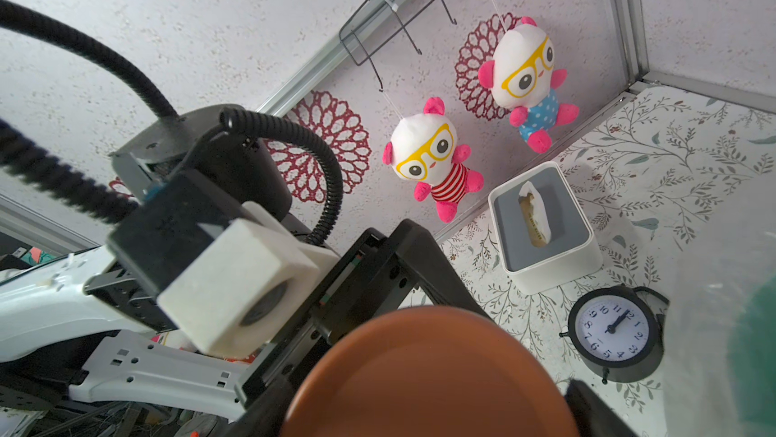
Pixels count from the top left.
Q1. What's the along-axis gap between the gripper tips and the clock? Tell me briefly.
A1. Around 19.3 cm to go.

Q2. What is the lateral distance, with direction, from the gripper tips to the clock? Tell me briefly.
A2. 20.3 cm to the right, approximately.

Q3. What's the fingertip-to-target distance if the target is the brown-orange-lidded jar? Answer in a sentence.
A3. It's 2.4 cm.

